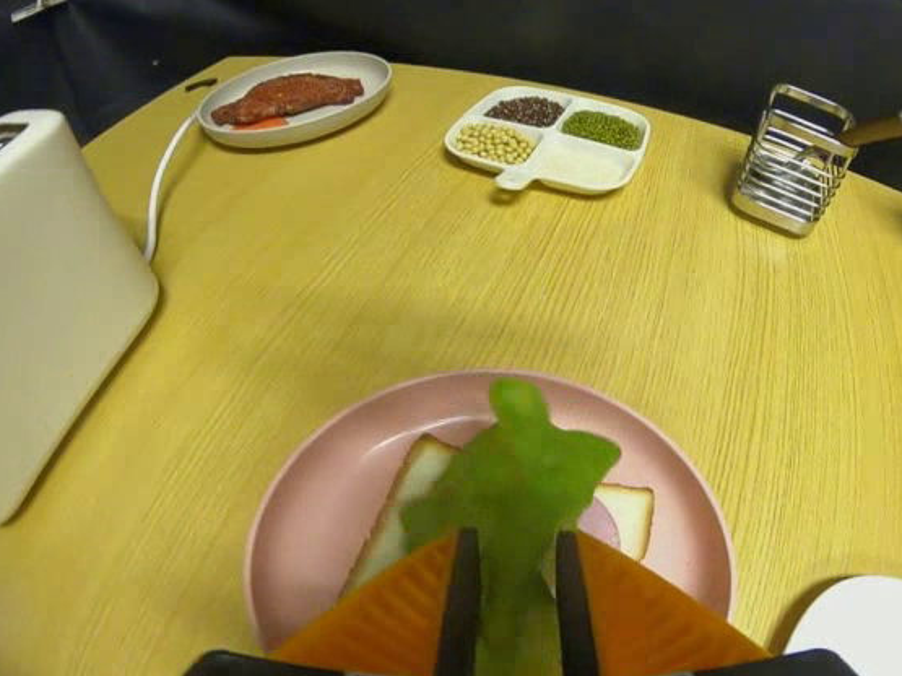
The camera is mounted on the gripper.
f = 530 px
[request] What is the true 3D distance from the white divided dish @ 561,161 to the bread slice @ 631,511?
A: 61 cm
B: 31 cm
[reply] B
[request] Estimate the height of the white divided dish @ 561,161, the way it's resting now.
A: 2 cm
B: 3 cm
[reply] A
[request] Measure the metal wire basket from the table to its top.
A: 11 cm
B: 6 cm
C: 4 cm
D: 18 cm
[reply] A
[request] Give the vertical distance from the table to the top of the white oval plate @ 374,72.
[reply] 3 cm
